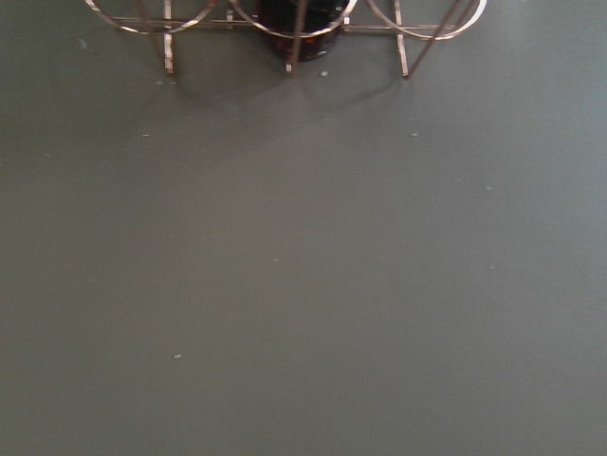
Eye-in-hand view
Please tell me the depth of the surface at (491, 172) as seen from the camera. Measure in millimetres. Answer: 346
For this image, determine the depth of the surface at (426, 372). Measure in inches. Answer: 12.5
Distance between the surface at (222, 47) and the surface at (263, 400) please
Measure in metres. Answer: 0.261
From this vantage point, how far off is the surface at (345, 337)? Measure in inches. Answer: 12.4
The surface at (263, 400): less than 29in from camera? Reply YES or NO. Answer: YES.
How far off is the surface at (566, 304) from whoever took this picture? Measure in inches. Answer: 13.2
